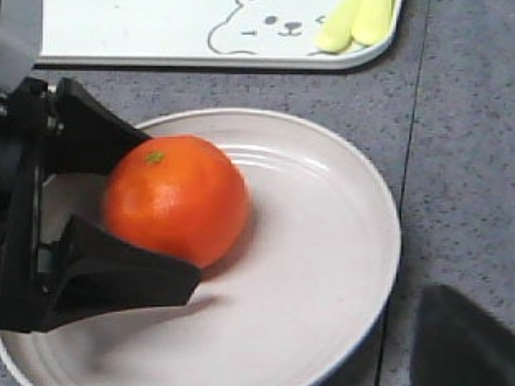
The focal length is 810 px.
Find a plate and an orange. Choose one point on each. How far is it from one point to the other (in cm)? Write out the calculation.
Plate: pixel (288, 305), depth ≈ 37.0 cm
Orange: pixel (177, 195), depth ≈ 36.7 cm
Gap in the image plane ≈ 7.1 cm
Depth gap = 37.0 - 36.7 = 0.3 cm
Straight-line distance = √(gap in the image plane² + depth gap²) = √(7.1² + 0.3²) = 7.1 cm
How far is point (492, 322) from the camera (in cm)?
10.1
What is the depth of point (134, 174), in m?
0.380
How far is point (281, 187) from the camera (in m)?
0.426
